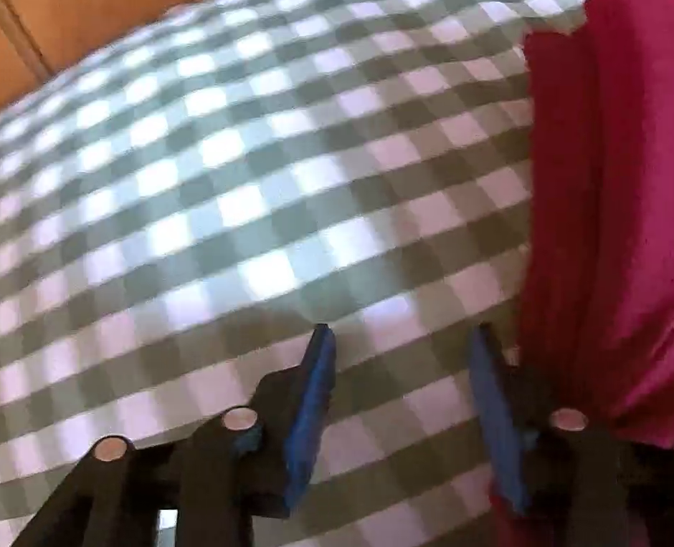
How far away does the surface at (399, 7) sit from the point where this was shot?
Roughly 18.1cm from the viewpoint.

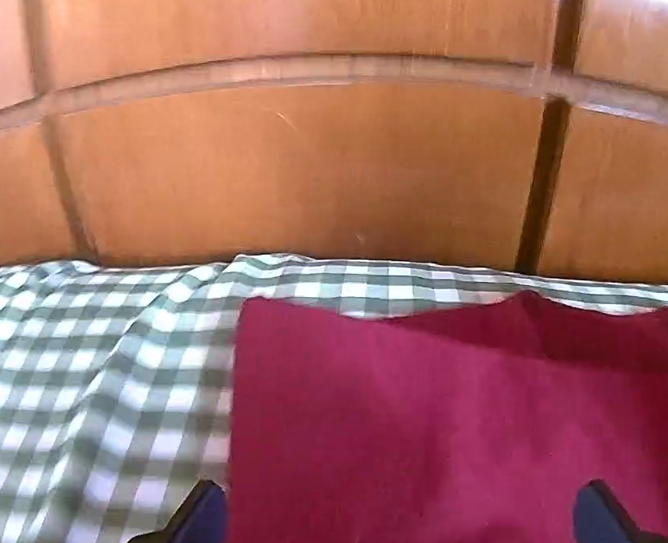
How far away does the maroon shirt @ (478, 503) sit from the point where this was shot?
Roughly 16.0cm from the viewpoint.

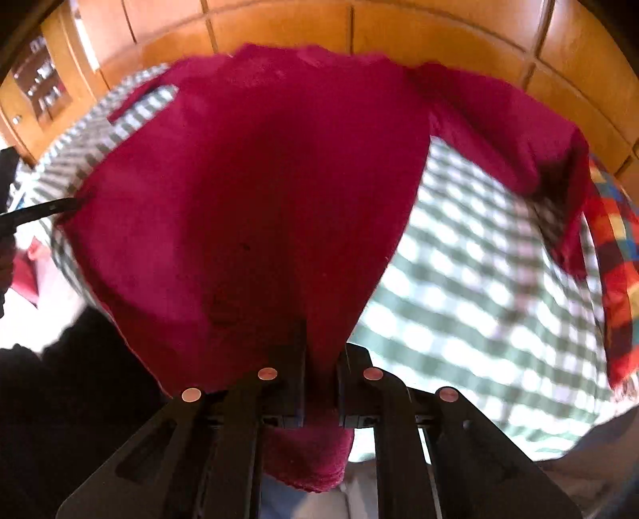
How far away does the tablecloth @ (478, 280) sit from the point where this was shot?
Roughly 15.3cm from the viewpoint.

